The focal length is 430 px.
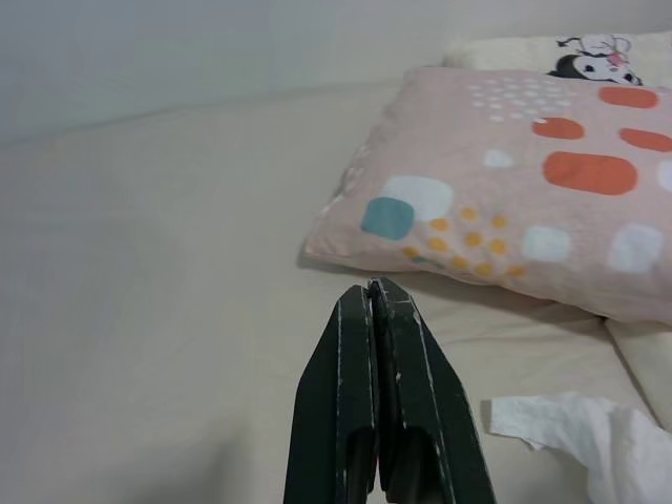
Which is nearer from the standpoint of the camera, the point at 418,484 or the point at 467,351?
the point at 418,484

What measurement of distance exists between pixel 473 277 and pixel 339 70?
56.4cm

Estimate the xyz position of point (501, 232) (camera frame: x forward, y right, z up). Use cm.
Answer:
(38.7, 14.5, 1.6)

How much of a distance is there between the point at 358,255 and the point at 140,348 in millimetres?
246

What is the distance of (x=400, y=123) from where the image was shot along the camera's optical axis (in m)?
0.491

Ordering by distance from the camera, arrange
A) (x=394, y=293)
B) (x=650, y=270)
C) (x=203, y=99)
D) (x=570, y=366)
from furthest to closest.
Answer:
(x=203, y=99) → (x=570, y=366) → (x=650, y=270) → (x=394, y=293)

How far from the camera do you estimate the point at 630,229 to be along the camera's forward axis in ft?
1.190

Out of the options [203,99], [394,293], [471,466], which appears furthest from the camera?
[203,99]

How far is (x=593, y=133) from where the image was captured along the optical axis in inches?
16.54

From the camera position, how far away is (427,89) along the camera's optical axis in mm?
531

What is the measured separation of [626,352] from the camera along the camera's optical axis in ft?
1.378

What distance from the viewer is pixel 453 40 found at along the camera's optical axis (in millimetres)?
831

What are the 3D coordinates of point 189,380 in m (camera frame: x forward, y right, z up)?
(0.415, -0.146, -0.127)

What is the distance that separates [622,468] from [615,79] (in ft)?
2.274

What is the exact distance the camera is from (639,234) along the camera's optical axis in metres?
0.360

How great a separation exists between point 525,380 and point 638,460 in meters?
0.099

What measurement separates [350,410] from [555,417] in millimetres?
359

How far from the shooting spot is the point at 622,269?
0.363m

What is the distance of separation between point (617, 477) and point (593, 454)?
0.078 feet

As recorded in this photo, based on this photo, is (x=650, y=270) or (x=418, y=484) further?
(x=650, y=270)

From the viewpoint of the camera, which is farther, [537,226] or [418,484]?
[537,226]

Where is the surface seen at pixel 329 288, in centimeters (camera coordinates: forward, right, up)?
(47.2, -1.2, -4.2)

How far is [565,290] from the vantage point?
0.387m
